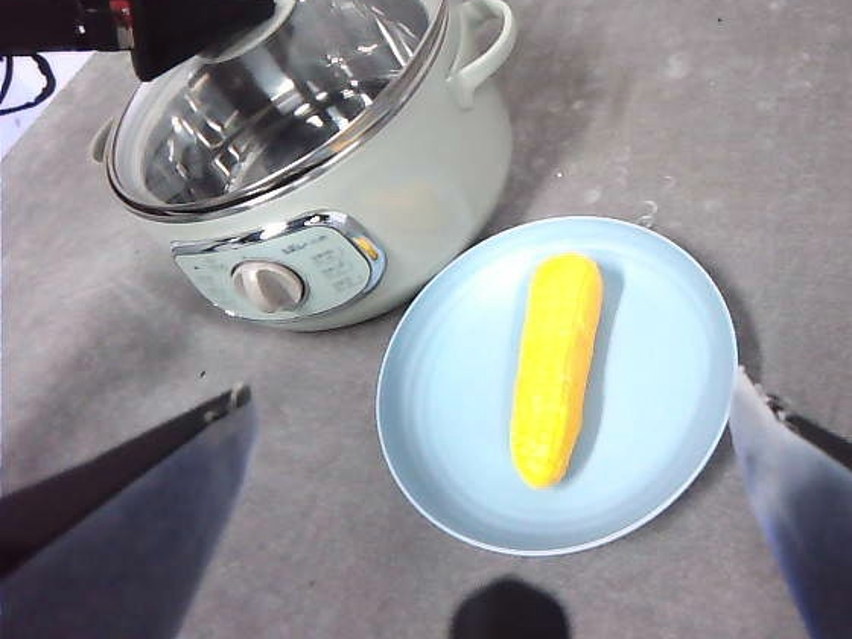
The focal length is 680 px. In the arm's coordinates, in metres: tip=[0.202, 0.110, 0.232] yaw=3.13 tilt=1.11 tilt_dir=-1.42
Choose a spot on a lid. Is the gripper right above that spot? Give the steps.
Lid: at (359, 0)
Going straight down, the gripper lands: below the picture
Gap right in the picture ≈ -0.136 m
Gap up in the picture ≈ 0.399 m
Picture right, in the arm's axes = (cos(yaw), sin(yaw)) = (cos(3.13), sin(3.13)) = (-1.000, 0.012)
Picture up, in the arm's axes = (-sin(yaw), cos(yaw)) = (-0.012, -1.000)
Move = gap right × picture right + gap up × picture up = -0.136 × (-1.000, 0.012) + 0.399 × (-0.012, -1.000) = (0.131, -0.401) m
New position = tip + move = (0.202, 0.110) + (0.131, -0.401) = (0.333, -0.291) m
Length of the move = √(0.131² + (-0.401)²) = 0.422 m
Lined up (within 0.02 m)? 0.422 ≥ 0.02, so no
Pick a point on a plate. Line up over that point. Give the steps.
Plate: at (670, 306)
Going straight down, the gripper lands: below the picture
Gap right in the picture ≈ 0.036 m
Gap up in the picture ≈ 0.167 m
Picture right, in the arm's axes = (cos(yaw), sin(yaw)) = (cos(3.13), sin(3.13)) = (-1.000, 0.012)
Picture up, in the arm's axes = (-sin(yaw), cos(yaw)) = (-0.012, -1.000)
Move = gap right × picture right + gap up × picture up = 0.036 × (-1.000, 0.012) + 0.167 × (-0.012, -1.000) = (-0.038, -0.167) m
New position = tip + move = (0.202, 0.110) + (-0.038, -0.167) = (0.164, -0.057) m
Length of the move = √((-0.038)² + (-0.167)²) = 0.171 m
Lined up already (within 0.02 m)? 0.171 ≥ 0.02, so no
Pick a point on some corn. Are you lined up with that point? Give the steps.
Corn: at (557, 364)
Going straight down, the gripper lands: below the picture
Gap right in the picture ≈ -0.024 m
Gap up in the picture ≈ 0.123 m
Picture right, in the arm's axes = (cos(yaw), sin(yaw)) = (cos(3.13), sin(3.13)) = (-1.000, 0.012)
Picture up, in the arm's axes = (-sin(yaw), cos(yaw)) = (-0.012, -1.000)
Move = gap right × picture right + gap up × picture up = -0.024 × (-1.000, 0.012) + 0.123 × (-0.012, -1.000) = (0.023, -0.123) m
New position = tip + move = (0.202, 0.110) + (0.023, -0.123) = (0.225, -0.013) m
Length of the move = √(0.023² + (-0.123)²) = 0.125 m
Lined up (within 0.02 m)? 0.125 ≥ 0.02, so no
